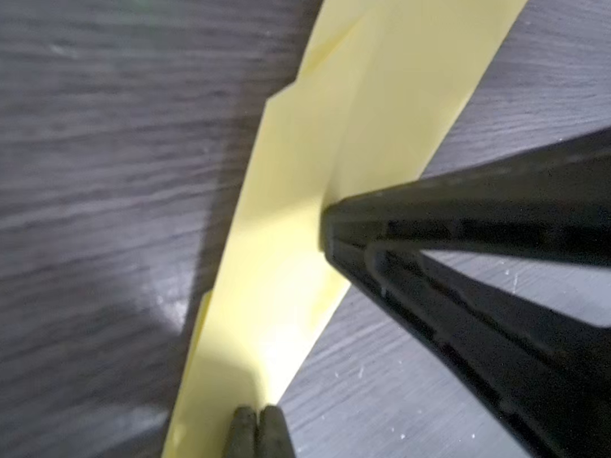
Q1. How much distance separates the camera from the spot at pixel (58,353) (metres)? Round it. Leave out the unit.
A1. 0.06

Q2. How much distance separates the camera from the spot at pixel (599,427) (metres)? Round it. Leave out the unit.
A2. 0.07

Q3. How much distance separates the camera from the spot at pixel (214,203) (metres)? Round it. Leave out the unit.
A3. 0.07

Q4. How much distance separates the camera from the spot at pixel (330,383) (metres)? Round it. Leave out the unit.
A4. 0.12

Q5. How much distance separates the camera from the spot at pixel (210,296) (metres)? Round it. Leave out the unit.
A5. 0.08

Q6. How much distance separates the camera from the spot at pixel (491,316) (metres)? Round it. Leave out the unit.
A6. 0.08

